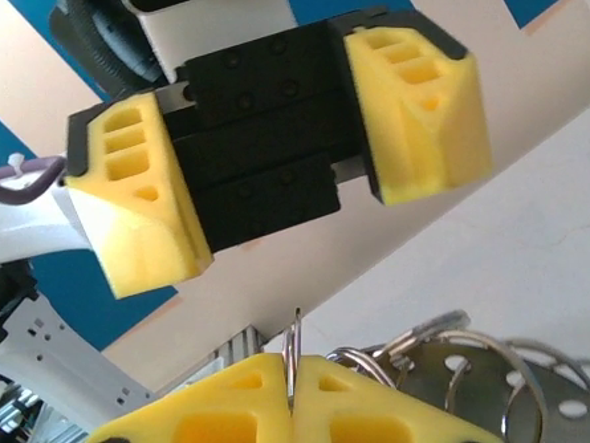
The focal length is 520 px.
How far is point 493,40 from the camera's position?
28.98 inches

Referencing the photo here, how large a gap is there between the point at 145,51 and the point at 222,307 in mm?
660

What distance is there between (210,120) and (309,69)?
3.8cm

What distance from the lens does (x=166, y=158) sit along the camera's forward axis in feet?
0.411

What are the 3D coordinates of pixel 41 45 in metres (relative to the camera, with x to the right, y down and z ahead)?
(-0.329, -0.228, 0.658)

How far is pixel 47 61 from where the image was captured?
0.666 metres

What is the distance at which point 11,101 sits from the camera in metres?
0.680

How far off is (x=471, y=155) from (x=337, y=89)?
70mm

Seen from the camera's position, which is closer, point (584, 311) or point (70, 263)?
point (584, 311)

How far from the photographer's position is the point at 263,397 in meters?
0.076

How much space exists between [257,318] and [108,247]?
2.519 ft

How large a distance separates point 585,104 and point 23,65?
81.6cm

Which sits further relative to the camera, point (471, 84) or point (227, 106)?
point (227, 106)

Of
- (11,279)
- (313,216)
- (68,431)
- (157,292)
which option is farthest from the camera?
(68,431)

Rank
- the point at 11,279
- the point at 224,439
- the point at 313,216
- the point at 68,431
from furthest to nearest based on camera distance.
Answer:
the point at 68,431 > the point at 11,279 > the point at 313,216 > the point at 224,439

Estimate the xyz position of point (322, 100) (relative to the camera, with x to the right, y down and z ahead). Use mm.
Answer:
(10, -43, 181)

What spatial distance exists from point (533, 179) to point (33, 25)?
2.239ft

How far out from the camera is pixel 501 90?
768mm

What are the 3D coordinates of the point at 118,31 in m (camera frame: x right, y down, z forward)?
(-0.080, -0.086, 0.229)

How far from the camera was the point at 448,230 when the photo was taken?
0.730 metres

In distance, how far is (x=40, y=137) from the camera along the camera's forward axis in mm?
704

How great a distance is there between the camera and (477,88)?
0.131 m

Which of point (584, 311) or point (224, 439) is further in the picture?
point (584, 311)
